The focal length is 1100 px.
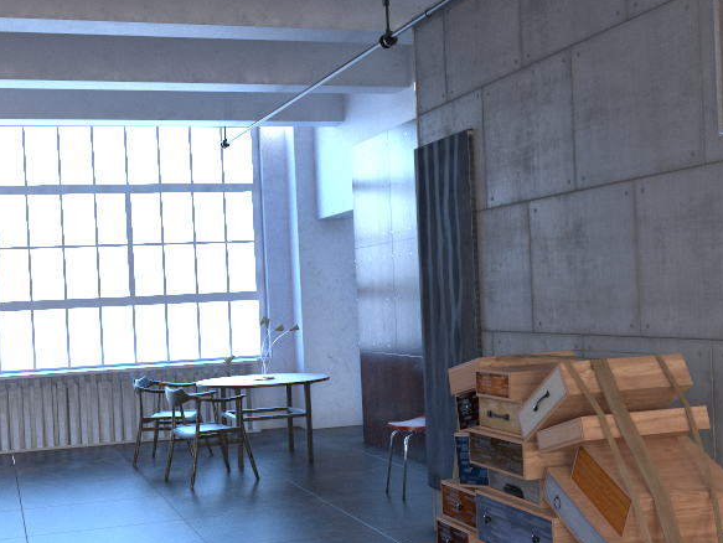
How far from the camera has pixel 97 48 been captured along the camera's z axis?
9278mm

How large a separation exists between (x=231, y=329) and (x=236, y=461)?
289cm

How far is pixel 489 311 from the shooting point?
248 inches

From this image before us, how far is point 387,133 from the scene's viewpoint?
10.7m

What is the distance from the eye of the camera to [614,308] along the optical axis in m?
5.03

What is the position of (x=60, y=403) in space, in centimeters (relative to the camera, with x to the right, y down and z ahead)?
(-338, 148, 1228)

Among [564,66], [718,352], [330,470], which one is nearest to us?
[718,352]

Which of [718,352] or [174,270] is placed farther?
[174,270]

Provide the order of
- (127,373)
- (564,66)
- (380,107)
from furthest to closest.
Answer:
(127,373) → (380,107) → (564,66)

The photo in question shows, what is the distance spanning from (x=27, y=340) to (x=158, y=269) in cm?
169

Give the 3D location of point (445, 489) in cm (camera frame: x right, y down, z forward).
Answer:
(41, 105, 524)

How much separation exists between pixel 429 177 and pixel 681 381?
3.18 metres

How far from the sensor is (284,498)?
8.55 metres

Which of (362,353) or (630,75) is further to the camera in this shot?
(362,353)

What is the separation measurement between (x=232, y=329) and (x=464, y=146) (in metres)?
7.30

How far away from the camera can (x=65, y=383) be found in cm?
1253

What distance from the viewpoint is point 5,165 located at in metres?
12.5

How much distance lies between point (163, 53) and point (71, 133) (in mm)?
3724

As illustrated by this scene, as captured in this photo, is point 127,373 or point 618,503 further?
point 127,373

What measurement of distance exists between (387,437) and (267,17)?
4.83m

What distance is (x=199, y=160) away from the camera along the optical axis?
1324cm

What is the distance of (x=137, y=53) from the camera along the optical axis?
938cm

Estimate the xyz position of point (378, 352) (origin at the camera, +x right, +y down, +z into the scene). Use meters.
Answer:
(0.18, 0.83, 11.14)
